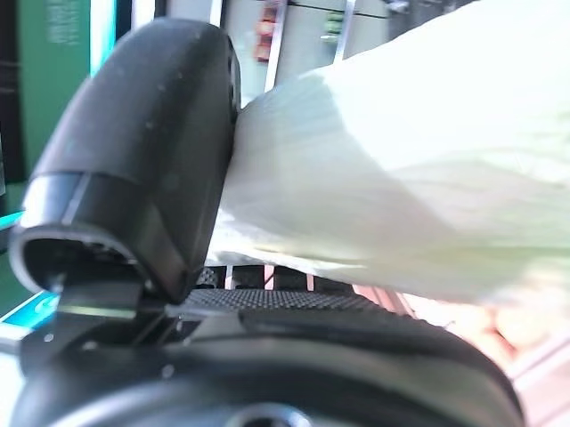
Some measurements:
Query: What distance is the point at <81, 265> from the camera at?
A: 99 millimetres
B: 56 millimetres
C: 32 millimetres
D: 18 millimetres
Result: B
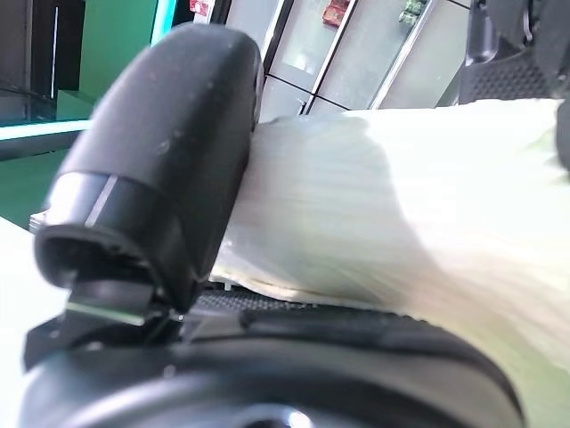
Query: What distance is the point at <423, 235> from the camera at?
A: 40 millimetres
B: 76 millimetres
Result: B
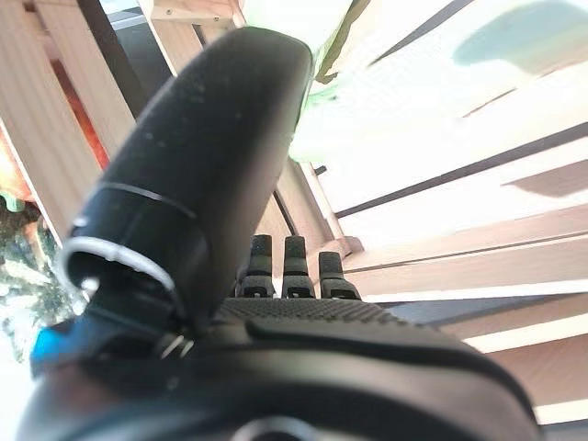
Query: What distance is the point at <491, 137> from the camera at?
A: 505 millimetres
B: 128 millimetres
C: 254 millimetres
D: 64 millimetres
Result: C
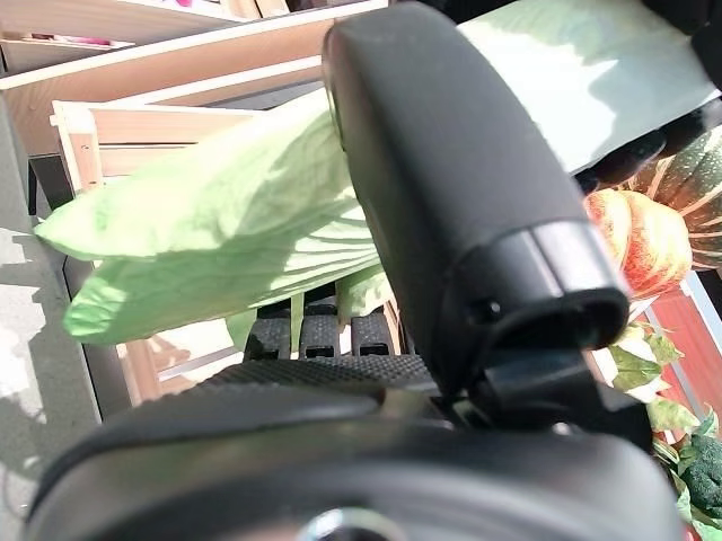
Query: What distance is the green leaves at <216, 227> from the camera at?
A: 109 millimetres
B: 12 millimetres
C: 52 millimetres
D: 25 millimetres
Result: A
